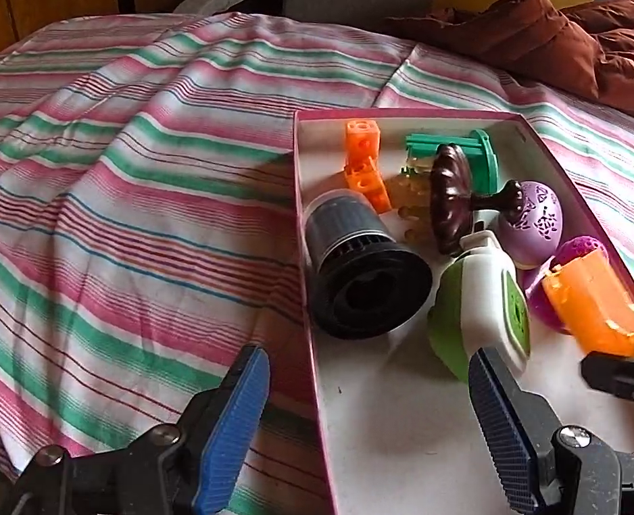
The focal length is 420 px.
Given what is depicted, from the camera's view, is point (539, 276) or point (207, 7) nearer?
point (539, 276)

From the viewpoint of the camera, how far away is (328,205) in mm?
212

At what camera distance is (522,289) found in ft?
0.738

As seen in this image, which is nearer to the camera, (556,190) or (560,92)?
(556,190)

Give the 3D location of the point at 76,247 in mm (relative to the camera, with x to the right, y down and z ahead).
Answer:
(-162, -6, 245)

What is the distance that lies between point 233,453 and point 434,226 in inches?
6.23

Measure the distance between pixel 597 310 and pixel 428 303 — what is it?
0.300 ft

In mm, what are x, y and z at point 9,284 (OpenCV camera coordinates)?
(-207, 20, 222)

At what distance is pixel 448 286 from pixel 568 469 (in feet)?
0.397

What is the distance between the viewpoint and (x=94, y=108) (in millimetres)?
366

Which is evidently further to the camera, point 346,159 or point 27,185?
point 27,185

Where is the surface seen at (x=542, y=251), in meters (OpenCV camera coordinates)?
(0.129, -0.003, 0.215)

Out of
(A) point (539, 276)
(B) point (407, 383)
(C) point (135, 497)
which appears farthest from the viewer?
(A) point (539, 276)

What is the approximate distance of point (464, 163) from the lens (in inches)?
8.56

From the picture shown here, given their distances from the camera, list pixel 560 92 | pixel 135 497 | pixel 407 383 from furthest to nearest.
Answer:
pixel 560 92 > pixel 407 383 > pixel 135 497

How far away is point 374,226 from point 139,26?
53.7 cm

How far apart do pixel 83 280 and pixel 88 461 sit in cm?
18.4

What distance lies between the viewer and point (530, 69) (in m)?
0.393

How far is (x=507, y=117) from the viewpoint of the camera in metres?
0.300

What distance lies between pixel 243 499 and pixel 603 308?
0.182 metres

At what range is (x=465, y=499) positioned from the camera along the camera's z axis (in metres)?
0.155

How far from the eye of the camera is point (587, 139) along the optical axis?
1.108 ft

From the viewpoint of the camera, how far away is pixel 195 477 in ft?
0.236
